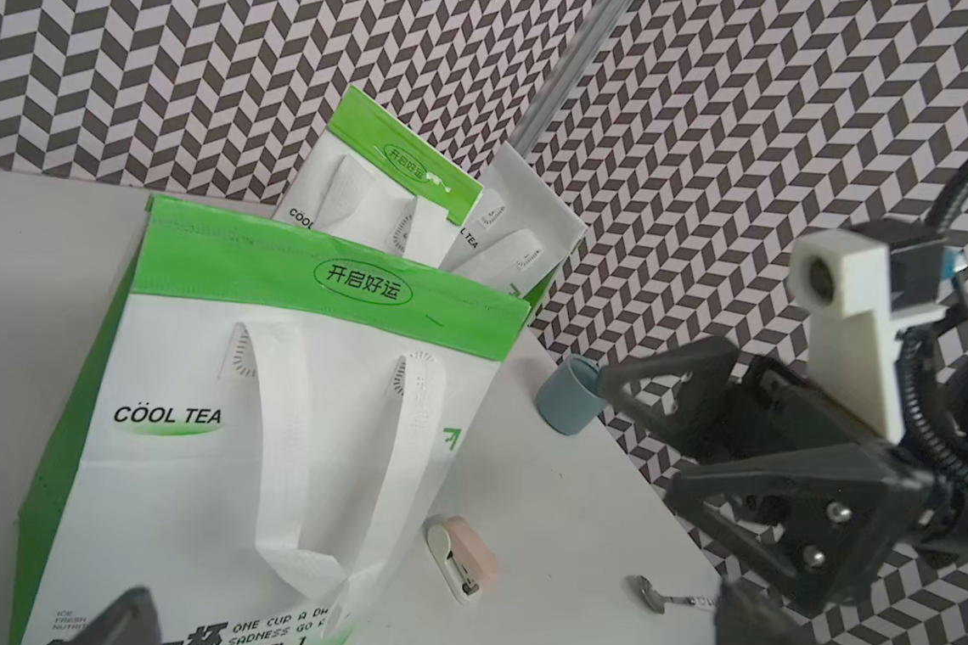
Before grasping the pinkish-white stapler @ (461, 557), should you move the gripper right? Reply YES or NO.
YES
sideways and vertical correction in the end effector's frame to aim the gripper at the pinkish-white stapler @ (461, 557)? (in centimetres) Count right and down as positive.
4.2, 32.2
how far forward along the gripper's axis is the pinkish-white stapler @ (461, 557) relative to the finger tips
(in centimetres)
26.8
